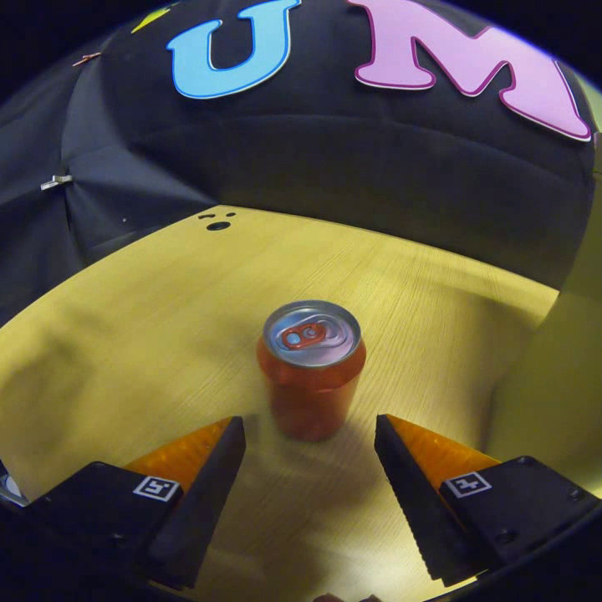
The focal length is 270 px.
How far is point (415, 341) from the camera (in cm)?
28.2
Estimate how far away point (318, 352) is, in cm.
13.4
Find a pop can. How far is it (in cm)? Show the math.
Location: (311, 348)
Edges: (266, 382), (365, 356)
Size in the image = sqrt((365 - 266)^2 + (382 - 356)^2) = 102 px
True size: about 5.6 cm
Distance from the camera = focal length * true size / size in the image = 270 * 5.6 / 102 = 14.8 cm
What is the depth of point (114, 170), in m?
0.523
